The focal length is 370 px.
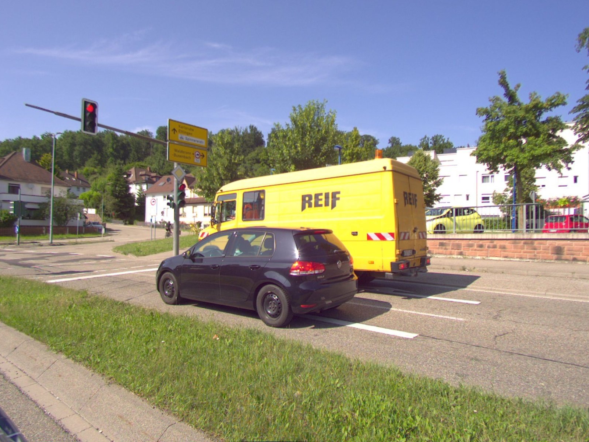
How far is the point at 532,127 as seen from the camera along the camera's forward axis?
14.2 meters

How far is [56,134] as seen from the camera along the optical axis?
29.7 metres

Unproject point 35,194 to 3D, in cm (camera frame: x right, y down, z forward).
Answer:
(-3745, -374, 5122)

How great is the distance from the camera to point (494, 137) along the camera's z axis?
15110mm

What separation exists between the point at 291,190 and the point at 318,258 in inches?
148

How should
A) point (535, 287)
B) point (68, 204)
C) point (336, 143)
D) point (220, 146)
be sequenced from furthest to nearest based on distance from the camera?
1. point (68, 204)
2. point (220, 146)
3. point (336, 143)
4. point (535, 287)

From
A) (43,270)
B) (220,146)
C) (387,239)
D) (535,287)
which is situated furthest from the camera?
(220,146)

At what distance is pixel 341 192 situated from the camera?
782cm

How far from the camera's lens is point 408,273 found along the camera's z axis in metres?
7.42

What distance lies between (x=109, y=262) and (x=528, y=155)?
17.6 meters

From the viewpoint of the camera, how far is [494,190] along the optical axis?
52089mm

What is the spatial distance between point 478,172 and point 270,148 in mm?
41473

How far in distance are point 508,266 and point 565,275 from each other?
1551 millimetres

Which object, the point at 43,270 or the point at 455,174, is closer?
the point at 43,270

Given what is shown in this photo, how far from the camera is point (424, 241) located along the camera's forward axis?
833 cm

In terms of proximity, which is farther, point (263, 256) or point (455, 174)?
point (455, 174)

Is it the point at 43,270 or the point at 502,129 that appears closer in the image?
the point at 43,270

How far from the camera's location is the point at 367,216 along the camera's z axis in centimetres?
746

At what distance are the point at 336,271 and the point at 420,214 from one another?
3.86 metres

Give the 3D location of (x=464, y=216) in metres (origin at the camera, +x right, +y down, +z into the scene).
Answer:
(7.68, -0.21, 17.13)

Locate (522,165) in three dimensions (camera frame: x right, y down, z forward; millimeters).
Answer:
(8668, -2033, 14476)

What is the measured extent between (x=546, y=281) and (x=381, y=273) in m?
4.50

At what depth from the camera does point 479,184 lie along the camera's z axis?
174ft
